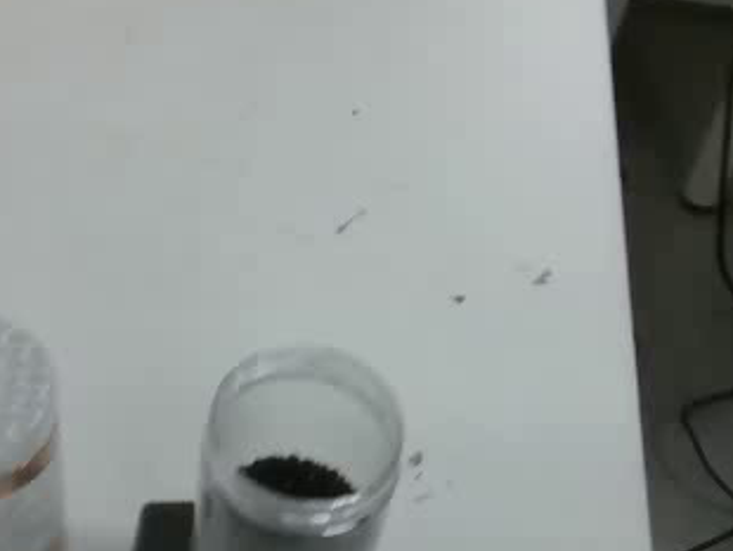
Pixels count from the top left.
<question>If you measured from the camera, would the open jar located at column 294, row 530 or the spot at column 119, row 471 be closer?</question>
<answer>open jar located at column 294, row 530</answer>
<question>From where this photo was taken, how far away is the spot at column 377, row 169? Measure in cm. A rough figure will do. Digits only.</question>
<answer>76</answer>
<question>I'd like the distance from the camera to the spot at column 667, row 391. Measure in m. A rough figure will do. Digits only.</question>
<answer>1.39</answer>
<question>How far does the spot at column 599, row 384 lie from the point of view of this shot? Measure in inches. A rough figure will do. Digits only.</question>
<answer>27</answer>
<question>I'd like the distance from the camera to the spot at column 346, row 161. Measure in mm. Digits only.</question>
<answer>757</answer>
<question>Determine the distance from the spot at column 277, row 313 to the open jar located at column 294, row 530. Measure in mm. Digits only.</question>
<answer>257</answer>
